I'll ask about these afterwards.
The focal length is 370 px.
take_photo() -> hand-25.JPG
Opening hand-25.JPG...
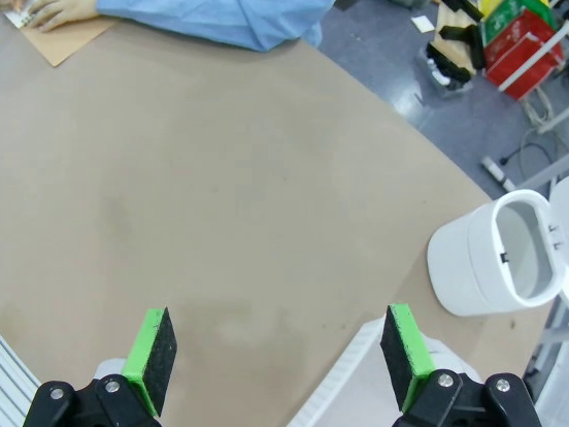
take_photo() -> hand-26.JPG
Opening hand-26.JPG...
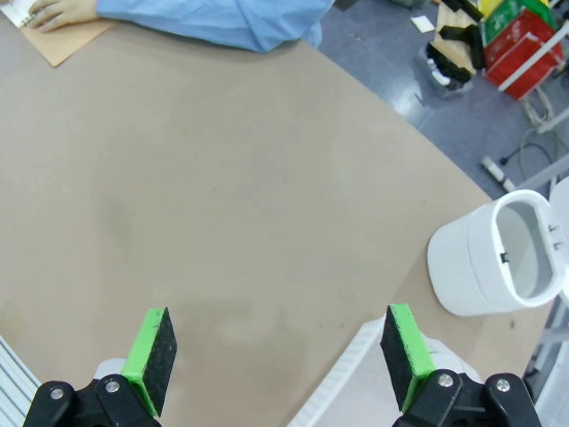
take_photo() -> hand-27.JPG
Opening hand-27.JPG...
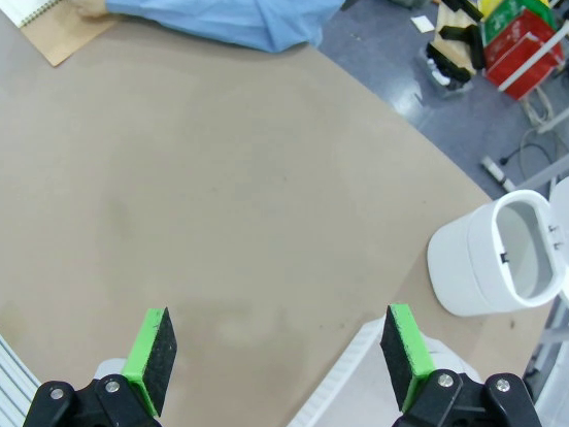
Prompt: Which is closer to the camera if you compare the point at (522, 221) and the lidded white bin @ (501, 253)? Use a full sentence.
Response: For the point at (522, 221) versus the lidded white bin @ (501, 253), closer to the camera is the lidded white bin @ (501, 253).

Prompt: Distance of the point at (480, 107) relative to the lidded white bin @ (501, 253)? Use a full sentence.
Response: The vector from the lidded white bin @ (501, 253) to the point at (480, 107) has a length of 178.8 cm.

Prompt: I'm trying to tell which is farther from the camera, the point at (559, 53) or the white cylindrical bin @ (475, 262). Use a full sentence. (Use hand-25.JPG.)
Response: When the point at (559, 53) and the white cylindrical bin @ (475, 262) are compared by camera distance, the farther is the point at (559, 53).

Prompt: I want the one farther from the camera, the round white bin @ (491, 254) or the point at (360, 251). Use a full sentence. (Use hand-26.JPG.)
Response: Depth comparison of the round white bin @ (491, 254) and the point at (360, 251): the farther is the point at (360, 251).

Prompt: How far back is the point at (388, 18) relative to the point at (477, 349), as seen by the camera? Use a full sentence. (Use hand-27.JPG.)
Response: From the viewpoint, the point at (388, 18) is farther than the point at (477, 349) by approximately 140.0 cm.

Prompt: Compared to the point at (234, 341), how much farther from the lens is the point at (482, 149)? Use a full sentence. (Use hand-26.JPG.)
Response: Relative to the point at (234, 341), the point at (482, 149) is further back by 132.1 cm.

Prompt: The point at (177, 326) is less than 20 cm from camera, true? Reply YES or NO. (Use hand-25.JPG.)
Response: NO

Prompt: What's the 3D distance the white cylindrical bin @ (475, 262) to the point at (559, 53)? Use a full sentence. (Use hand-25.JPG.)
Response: The Euclidean distance from the white cylindrical bin @ (475, 262) to the point at (559, 53) measures 191.5 cm.

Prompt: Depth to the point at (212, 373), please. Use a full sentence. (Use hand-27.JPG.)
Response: Looking through the camera, the point at (212, 373) is about 38.6 cm away.

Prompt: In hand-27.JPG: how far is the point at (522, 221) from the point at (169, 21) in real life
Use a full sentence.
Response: The point at (169, 21) and the point at (522, 221) are 55.4 cm apart.

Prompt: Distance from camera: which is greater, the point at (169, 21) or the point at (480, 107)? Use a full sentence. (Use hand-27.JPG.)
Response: Of the point at (169, 21) and the point at (480, 107), the one farther from the camera is the point at (480, 107).

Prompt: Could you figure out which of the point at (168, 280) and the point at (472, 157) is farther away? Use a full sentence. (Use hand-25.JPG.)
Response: Of the point at (168, 280) and the point at (472, 157), the more remote from the camera is the point at (472, 157).

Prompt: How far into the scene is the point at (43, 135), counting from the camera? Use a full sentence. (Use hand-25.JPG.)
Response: The estimated depth of the point at (43, 135) from the camera is 42.1 cm.

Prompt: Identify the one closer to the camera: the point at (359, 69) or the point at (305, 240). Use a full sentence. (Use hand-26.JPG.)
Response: Comparing how far the point at (359, 69) and the point at (305, 240) are from the camera, the nearer is the point at (305, 240).

